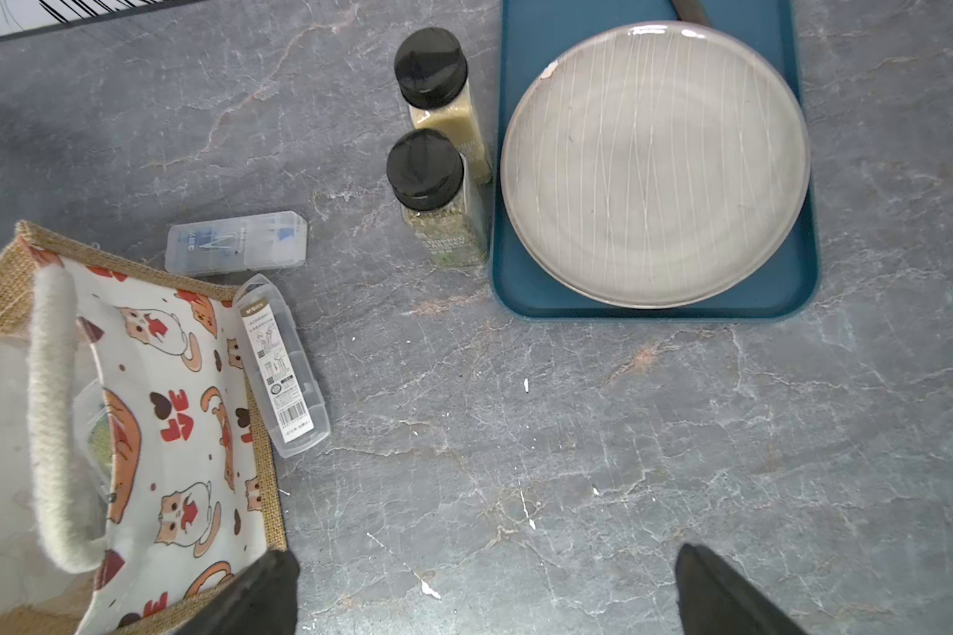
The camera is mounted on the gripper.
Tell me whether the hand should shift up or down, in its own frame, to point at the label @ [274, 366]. Down
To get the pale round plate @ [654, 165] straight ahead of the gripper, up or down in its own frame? Up
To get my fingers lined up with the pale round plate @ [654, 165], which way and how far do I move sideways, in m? Right 0.120 m
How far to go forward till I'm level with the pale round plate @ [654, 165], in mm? About 264 mm
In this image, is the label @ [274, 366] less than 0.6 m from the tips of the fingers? Yes
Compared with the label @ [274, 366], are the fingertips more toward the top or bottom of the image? Bottom
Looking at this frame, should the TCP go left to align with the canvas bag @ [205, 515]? Yes
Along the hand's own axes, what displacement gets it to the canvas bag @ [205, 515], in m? Left 0.171 m, down 0.114 m, forward 0.113 m
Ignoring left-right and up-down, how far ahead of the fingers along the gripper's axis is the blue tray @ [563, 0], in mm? About 369 mm
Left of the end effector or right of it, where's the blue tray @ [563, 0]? Right
